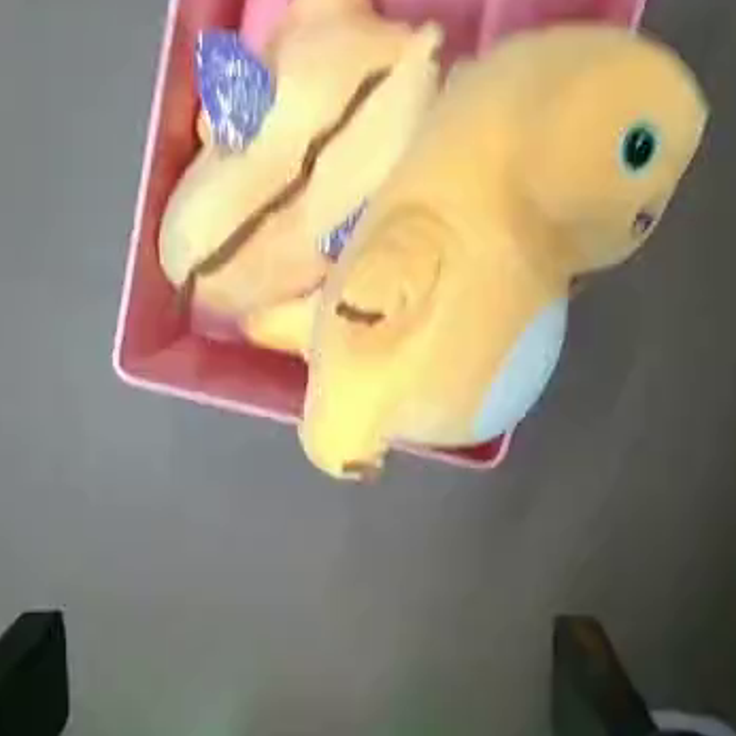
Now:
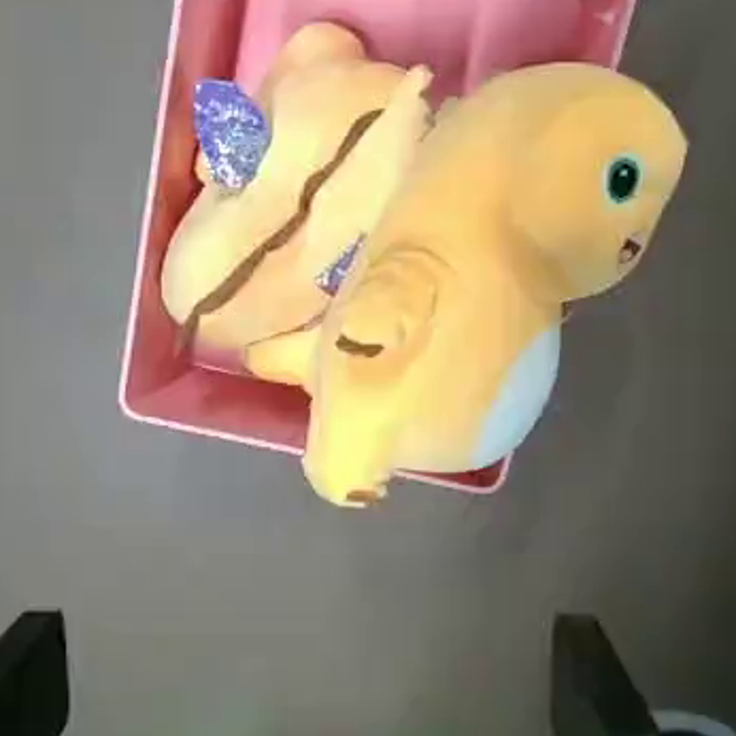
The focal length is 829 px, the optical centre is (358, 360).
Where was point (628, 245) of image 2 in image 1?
[641, 217]
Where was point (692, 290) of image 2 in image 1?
[703, 267]
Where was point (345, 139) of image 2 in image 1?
[351, 99]
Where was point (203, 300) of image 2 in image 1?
[201, 263]
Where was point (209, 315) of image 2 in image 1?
[207, 279]
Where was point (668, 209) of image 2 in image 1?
[685, 179]
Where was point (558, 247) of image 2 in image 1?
[568, 217]
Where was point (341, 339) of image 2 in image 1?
[341, 305]
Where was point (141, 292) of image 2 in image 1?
[137, 254]
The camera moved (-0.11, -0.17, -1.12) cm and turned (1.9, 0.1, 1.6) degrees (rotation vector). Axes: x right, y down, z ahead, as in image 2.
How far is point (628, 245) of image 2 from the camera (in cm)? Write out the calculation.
Match in image 1: (641, 217)
Lens distortion: small
Without the rotation = (641, 217) rotated by (-1.9, -0.1, -1.6) degrees = (634, 237)
Disparity in y = 237 - 245 = -8 px, too small to triangulate
Estimated depth ≈ 39.1 cm
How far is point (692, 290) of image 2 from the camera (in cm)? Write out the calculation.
Match in image 1: (703, 267)
Lens distortion: small
Without the rotation = (703, 267) rotated by (-1.9, -0.1, -1.6) degrees = (698, 285)
Disparity in x = 698 - 692 = 6 px, too small to triangulate
Estimated depth ≈ 56.7 cm
